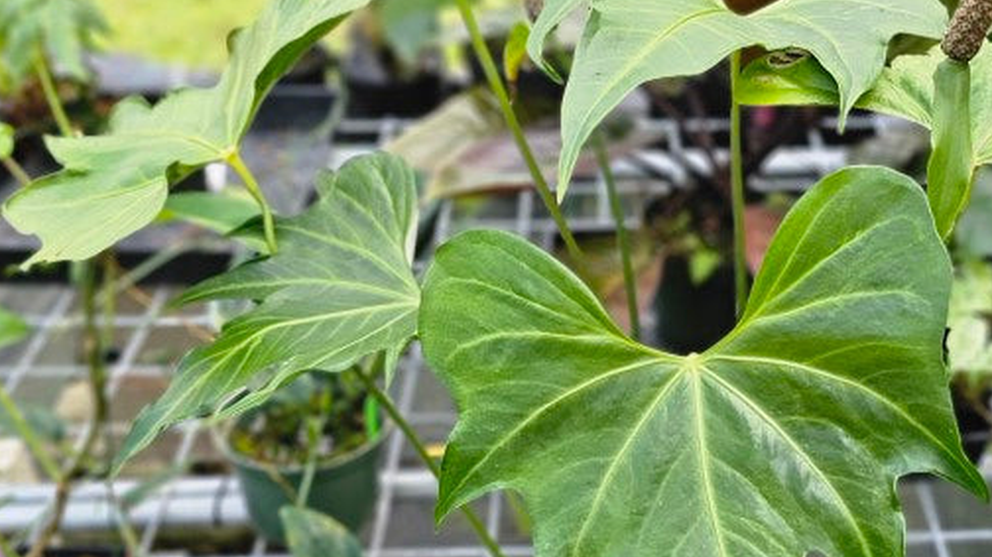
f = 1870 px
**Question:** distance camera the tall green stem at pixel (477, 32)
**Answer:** 69.6 cm.

